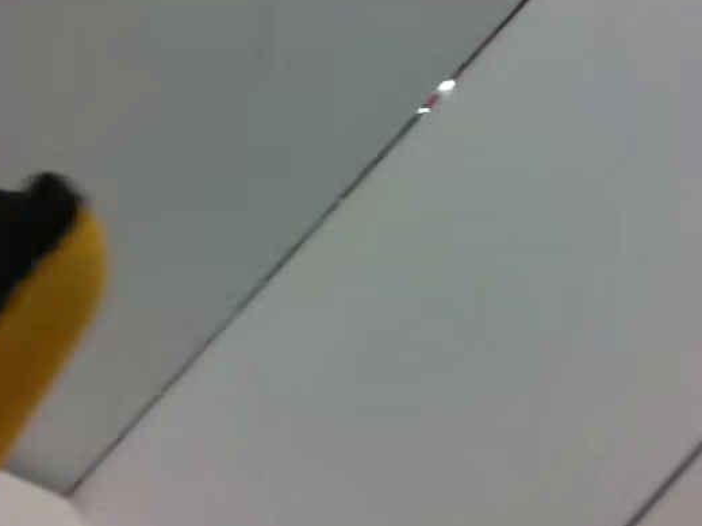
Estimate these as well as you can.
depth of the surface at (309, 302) ~27.9 inches
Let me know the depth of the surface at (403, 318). ~25.6 inches
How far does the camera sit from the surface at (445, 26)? ~28.6 inches
